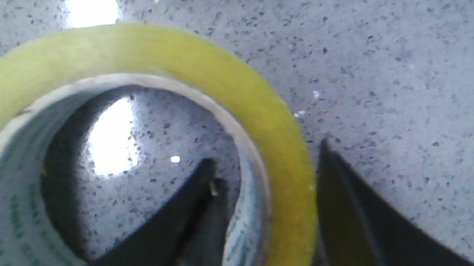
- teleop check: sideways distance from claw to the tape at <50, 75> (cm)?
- 6.1 centimetres left
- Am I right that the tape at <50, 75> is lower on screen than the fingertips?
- no
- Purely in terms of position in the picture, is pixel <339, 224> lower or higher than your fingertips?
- lower
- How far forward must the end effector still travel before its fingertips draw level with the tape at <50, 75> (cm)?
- 0.7 centimetres
